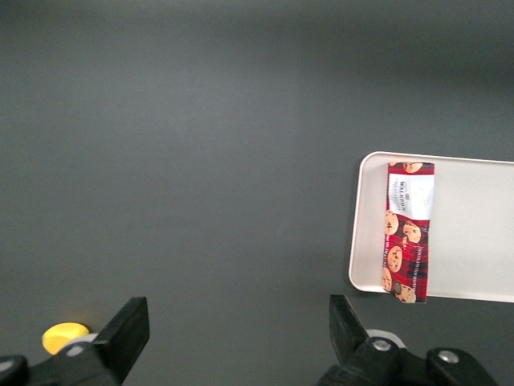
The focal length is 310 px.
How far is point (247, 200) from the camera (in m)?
0.587
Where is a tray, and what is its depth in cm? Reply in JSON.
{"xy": [471, 223], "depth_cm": 58.9}
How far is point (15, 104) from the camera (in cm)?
57.3
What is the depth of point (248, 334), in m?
0.612
